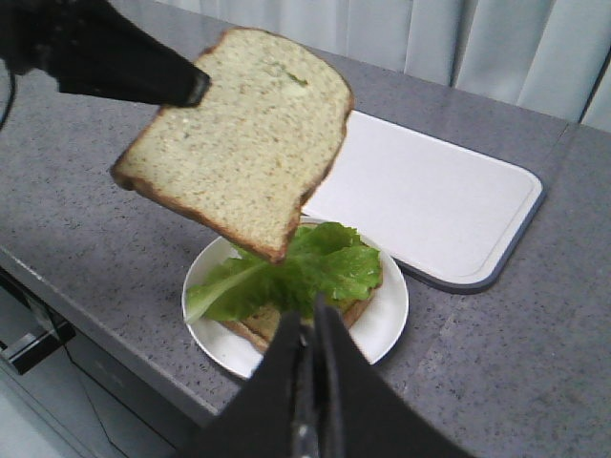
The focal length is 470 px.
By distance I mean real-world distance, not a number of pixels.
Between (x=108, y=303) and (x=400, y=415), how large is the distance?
370mm

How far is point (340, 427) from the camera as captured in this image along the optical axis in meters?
0.067

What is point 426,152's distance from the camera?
1.945ft

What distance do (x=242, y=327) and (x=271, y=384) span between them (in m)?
0.283

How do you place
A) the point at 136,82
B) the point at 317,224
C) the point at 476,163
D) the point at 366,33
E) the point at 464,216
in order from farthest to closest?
the point at 366,33
the point at 476,163
the point at 464,216
the point at 317,224
the point at 136,82

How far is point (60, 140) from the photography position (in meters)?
0.591

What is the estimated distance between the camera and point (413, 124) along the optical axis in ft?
2.181

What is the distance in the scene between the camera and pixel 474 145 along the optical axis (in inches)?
24.64

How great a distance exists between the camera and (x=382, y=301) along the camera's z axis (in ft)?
1.295

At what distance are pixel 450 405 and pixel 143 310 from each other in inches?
9.76

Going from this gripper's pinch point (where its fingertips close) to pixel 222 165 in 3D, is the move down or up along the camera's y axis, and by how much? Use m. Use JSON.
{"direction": "up", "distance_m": 0.063}

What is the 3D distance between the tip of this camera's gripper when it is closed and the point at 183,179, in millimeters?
183

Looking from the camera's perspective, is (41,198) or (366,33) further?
(366,33)

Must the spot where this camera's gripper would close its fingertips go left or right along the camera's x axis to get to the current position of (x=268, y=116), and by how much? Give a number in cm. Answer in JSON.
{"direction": "left", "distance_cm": 2.4}

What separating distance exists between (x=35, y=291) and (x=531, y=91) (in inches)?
27.20

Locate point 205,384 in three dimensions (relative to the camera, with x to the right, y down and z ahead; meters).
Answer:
(-0.070, 0.119, 0.339)

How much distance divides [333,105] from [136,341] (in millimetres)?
232

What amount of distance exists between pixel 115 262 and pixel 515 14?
0.621 metres

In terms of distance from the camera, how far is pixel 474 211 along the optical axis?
0.500 metres

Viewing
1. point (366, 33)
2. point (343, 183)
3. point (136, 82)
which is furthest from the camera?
point (366, 33)

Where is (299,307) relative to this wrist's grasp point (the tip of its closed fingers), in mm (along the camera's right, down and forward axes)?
(-6, 37, 246)

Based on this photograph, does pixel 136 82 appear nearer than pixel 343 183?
Yes

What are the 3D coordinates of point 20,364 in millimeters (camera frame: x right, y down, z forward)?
(-357, 185, 600)

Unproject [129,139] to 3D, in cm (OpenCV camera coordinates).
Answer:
(-22.0, -9.9, 60.0)

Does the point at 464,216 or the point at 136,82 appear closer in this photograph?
the point at 136,82

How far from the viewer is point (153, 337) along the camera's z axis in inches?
14.54

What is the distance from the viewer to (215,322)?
14.76 inches
